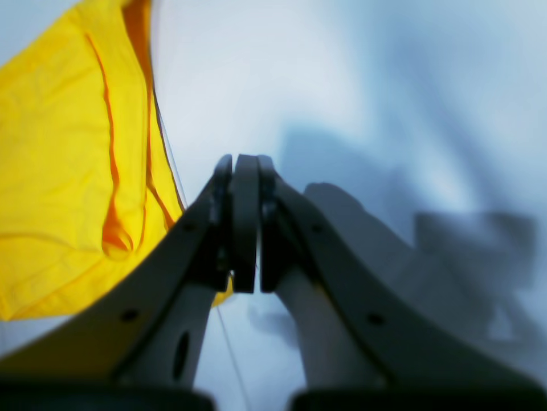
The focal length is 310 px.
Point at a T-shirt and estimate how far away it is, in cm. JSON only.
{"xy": [28, 188], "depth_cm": 25.1}
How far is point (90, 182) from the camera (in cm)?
22.3
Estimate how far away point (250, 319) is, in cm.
20.6
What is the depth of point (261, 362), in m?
0.209
